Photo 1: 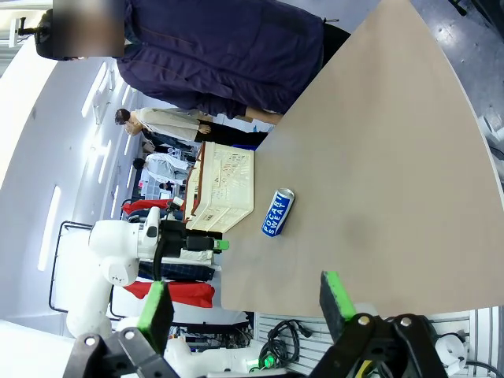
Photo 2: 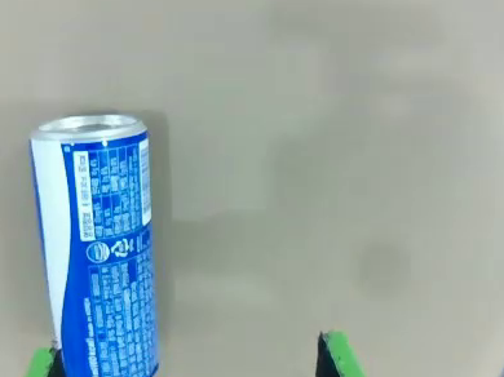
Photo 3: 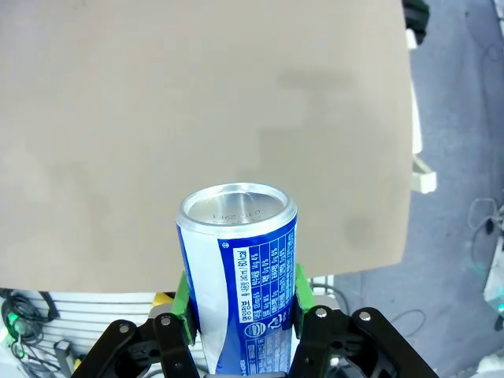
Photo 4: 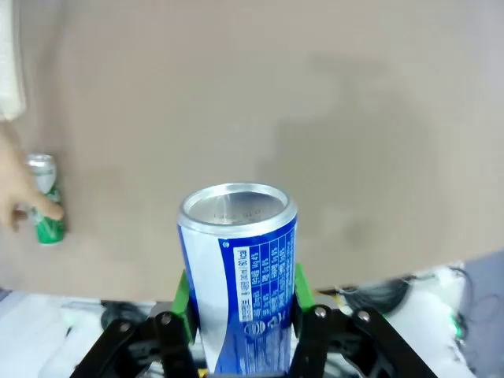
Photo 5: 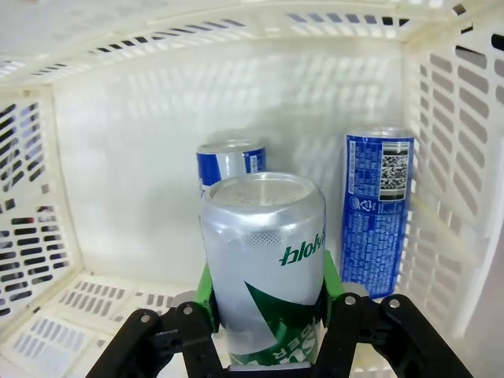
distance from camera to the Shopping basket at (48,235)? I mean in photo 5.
26.1 centimeters
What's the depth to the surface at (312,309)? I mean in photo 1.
58.9 centimeters
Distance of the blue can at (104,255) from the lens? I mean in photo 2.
18.5 centimeters
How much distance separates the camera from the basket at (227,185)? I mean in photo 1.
100.8 centimeters
